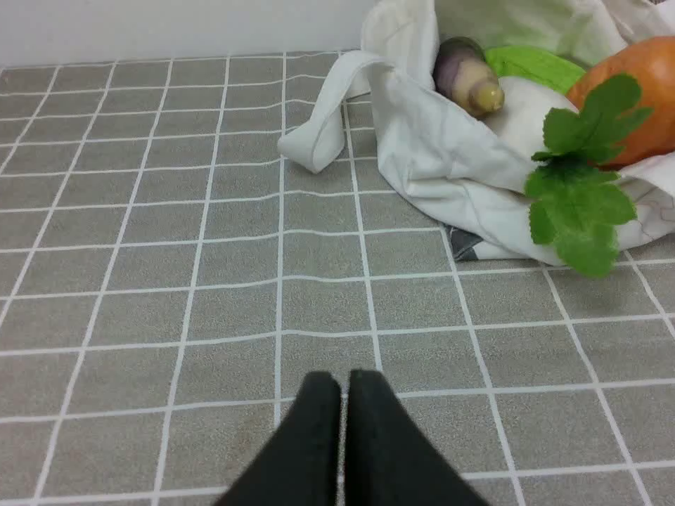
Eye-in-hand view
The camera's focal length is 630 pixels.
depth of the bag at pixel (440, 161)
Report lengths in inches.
It's roughly 13.7 inches from the lens.
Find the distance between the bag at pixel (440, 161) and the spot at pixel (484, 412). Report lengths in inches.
The distance is about 5.5 inches.
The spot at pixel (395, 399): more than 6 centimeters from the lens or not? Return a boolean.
True
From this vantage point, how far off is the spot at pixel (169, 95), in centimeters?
49.4 centimeters.
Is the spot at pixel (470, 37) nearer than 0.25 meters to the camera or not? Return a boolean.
False
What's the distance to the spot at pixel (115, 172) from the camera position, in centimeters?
The depth is 41.6 centimeters.
